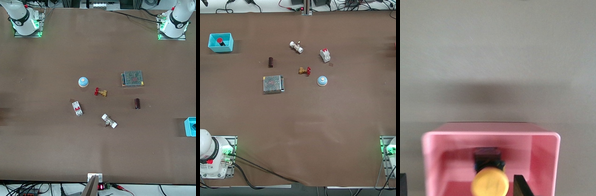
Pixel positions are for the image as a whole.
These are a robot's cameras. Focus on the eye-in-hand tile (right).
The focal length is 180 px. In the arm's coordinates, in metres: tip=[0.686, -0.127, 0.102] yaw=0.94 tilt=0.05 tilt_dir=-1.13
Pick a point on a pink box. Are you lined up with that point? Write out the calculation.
Pink box: at (543, 160)
Spot straight below the gripper: (467, 142)
Offset right in the picture: about 0.096 m
Offset up in the picture: about -0.010 m
Picture right, in the arm's axes = (cos(yaw), sin(yaw)) = (cos(0.94), sin(0.94)) = (0.590, 0.808)
Picture up, in the arm's axes = (-sin(yaw), cos(yaw)) = (-0.808, 0.590)
Move = offset right * picture right + offset up * picture up = 0.096 * (0.590, 0.808) + (-0.010) * (-0.808, 0.590) = (0.065, 0.072) m
Goal = tip + move = (0.686, -0.127) + (0.065, 0.072) = (0.751, -0.055) m
Length of the move = sqrt(0.065^2 + 0.072^2) = 0.097 m
Lined up (within 0.02 m)? 0.097 >= 0.02, so no
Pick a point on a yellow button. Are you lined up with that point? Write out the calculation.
Yellow button: at (490, 185)
Spot straight below the gripper: (467, 142)
Offset right in the picture: about 0.028 m
Offset up in the picture: about -0.021 m
Picture right, in the arm's axes = (cos(yaw), sin(yaw)) = (cos(0.94), sin(0.94)) = (0.590, 0.808)
Picture up, in the arm's axes = (-sin(yaw), cos(yaw)) = (-0.808, 0.590)
Move = offset right * picture right + offset up * picture up = 0.028 * (0.590, 0.808) + (-0.021) * (-0.808, 0.590) = (0.033, 0.010) m
Goal = tip + move = (0.686, -0.127) + (0.033, 0.010) = (0.719, -0.117) m
Length of the move = sqrt(0.033^2 + 0.010^2) = 0.034 m
Lined up (within 0.02 m)? 0.034 >= 0.02, so no
